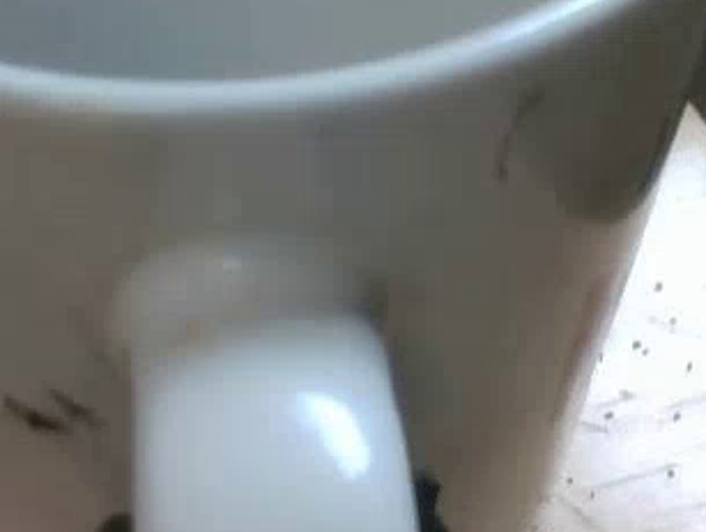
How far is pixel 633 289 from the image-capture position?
0.198m

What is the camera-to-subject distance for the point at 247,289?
0.092 meters

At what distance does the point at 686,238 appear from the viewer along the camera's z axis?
20.4 centimetres

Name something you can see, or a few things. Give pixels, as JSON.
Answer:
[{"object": "empty white mug", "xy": [224, 49]}]

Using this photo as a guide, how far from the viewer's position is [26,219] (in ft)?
0.297
